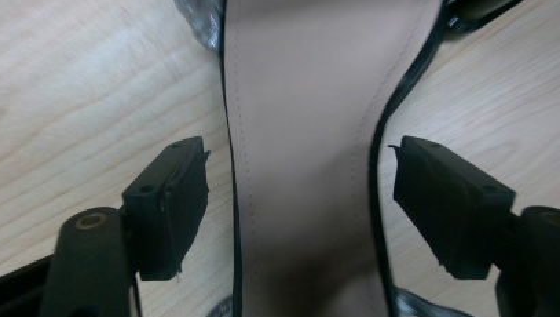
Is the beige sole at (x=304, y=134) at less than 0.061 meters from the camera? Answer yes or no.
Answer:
no
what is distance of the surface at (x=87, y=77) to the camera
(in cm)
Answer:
12 centimeters
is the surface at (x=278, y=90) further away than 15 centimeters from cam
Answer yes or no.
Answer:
no
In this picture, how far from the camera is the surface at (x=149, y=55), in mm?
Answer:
125 millimeters
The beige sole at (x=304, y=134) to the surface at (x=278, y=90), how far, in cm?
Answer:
2 centimeters
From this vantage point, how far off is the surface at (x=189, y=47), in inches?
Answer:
5 inches
